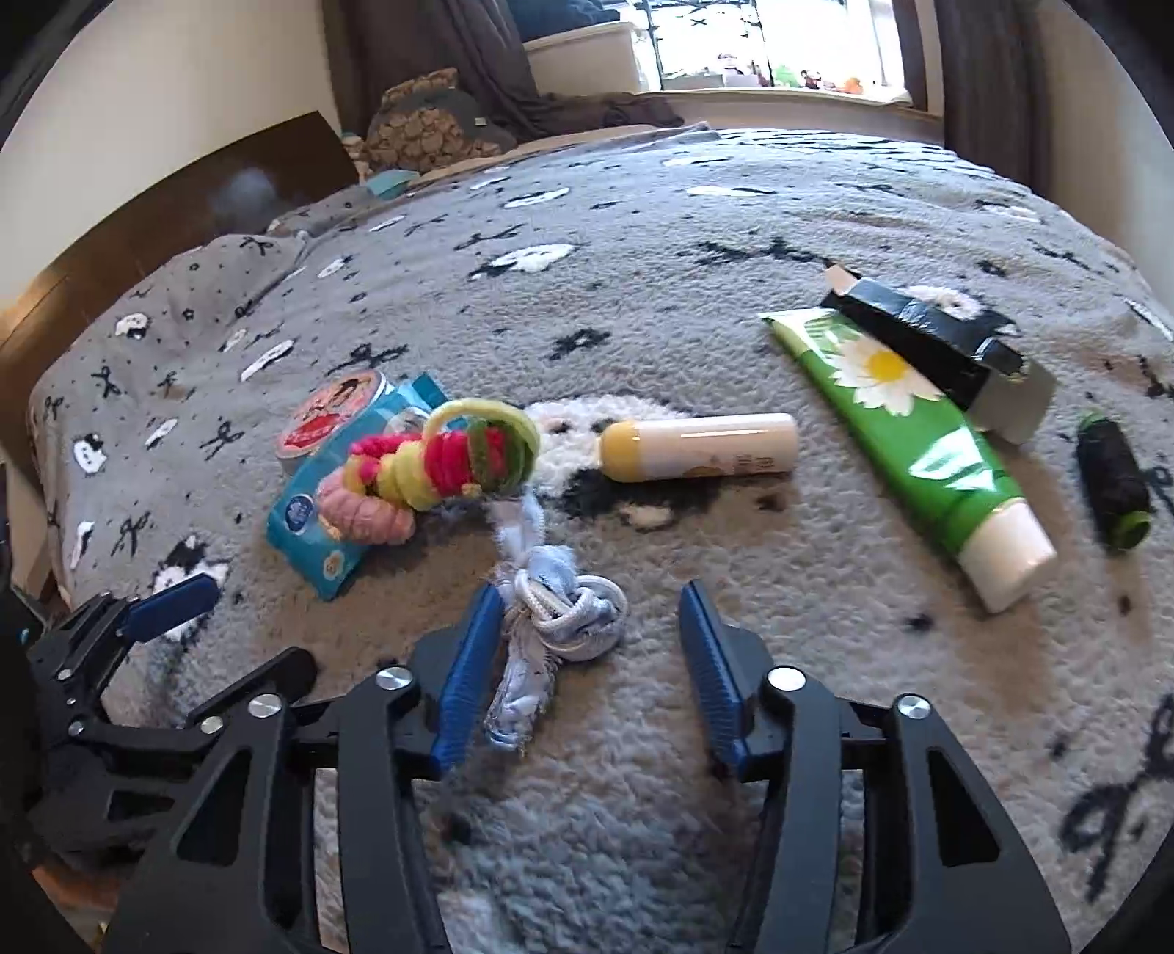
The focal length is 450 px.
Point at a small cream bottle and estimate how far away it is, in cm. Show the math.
Pixel: (739, 445)
Edge pixels: (599, 453), (797, 443)
Apparent size = √((797 − 599)² + (453 − 443)²) = 198 px
Physical size ≈ 6.6 cm
Depth = focal length × physical size ÷ apparent size = 450 × 6.6 ÷ 198 = 15.0 cm
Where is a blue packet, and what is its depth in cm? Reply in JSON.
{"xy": [315, 551], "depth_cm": 14.6}
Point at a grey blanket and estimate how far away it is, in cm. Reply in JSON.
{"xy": [605, 839], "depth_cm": 8.1}
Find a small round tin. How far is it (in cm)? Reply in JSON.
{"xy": [348, 395], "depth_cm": 19.3}
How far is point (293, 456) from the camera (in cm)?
17.2
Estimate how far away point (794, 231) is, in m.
0.278
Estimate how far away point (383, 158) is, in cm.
121.6
